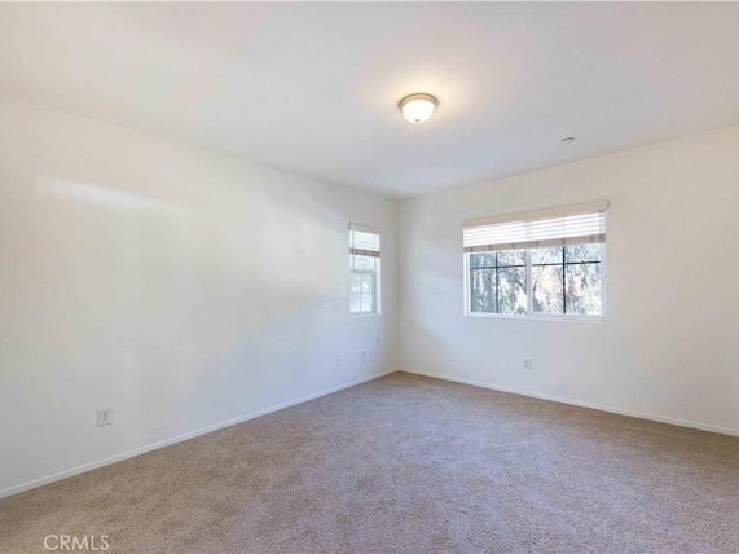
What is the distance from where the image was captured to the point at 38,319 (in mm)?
2391

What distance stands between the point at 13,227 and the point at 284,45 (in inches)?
81.0

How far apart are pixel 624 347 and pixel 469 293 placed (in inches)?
67.6

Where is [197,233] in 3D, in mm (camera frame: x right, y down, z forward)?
(-1496, -376, 3175)

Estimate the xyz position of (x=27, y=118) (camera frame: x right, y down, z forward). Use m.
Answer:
(-2.23, -1.03, 2.39)

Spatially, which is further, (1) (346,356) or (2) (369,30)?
(1) (346,356)

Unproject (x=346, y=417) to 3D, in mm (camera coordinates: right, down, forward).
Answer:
(-222, 1339, 3479)

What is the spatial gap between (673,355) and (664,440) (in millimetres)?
764

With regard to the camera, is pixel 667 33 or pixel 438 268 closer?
pixel 667 33

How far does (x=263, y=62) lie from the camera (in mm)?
2023

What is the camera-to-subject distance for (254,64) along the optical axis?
203 centimetres

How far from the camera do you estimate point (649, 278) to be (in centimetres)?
332

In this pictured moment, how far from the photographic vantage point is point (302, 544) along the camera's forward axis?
1802mm

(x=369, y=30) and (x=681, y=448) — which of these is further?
(x=681, y=448)

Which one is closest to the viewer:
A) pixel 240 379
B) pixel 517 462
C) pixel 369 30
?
pixel 369 30

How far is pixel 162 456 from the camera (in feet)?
9.02

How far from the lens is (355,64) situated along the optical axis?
2.03 metres

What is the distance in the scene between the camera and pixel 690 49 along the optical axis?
1.94 meters

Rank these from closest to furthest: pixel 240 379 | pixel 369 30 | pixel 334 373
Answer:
pixel 369 30 → pixel 240 379 → pixel 334 373

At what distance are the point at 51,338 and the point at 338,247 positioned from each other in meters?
2.74

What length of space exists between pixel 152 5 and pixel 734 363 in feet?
14.9

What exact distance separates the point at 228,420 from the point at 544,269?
11.7 ft

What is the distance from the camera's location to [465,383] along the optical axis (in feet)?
14.9
